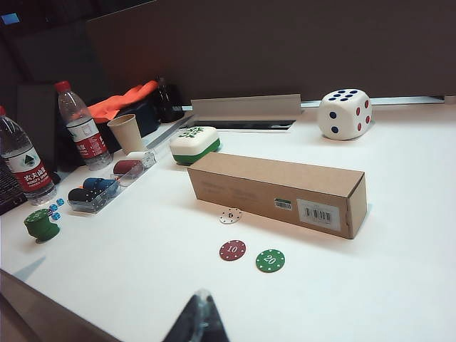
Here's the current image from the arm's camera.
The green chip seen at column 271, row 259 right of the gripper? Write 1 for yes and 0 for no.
1
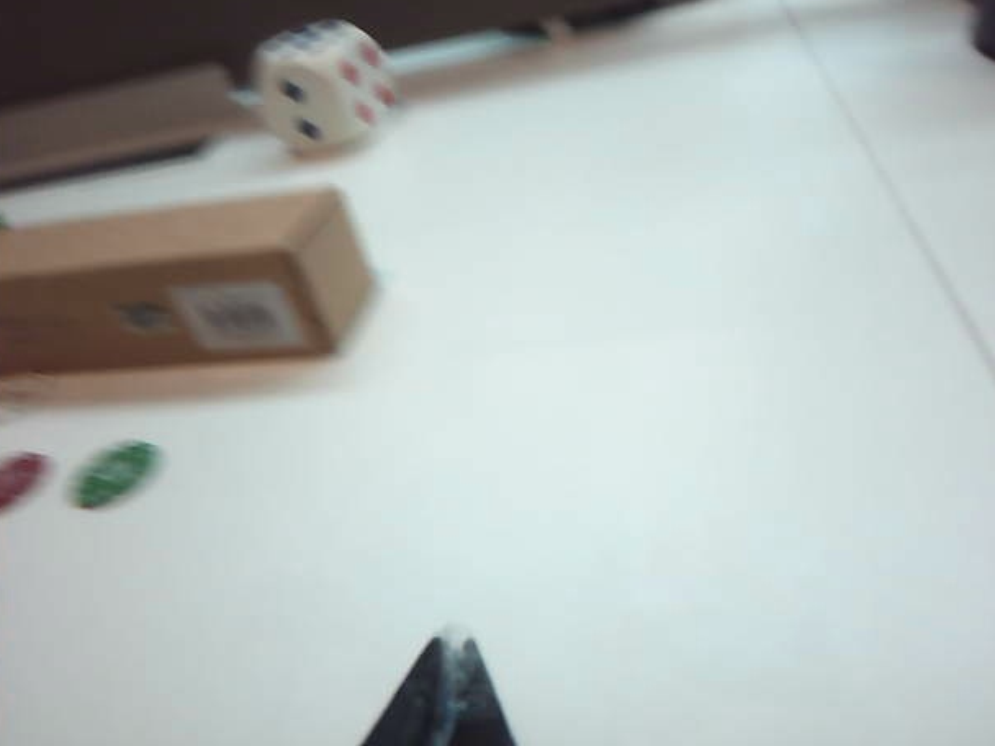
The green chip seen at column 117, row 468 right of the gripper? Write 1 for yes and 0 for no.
0
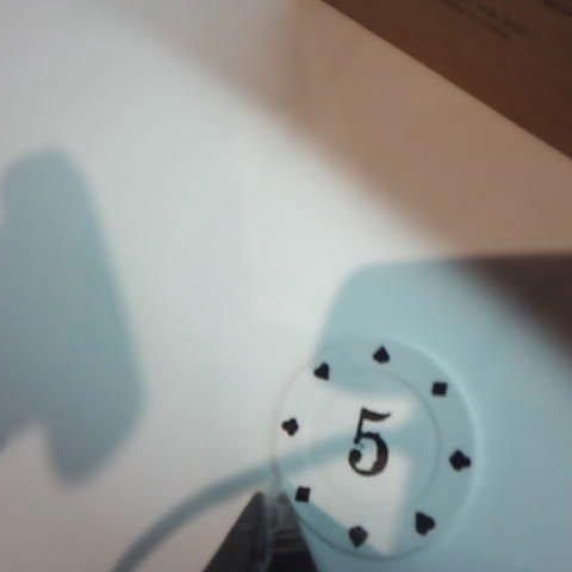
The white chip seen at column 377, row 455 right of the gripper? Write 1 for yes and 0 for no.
1
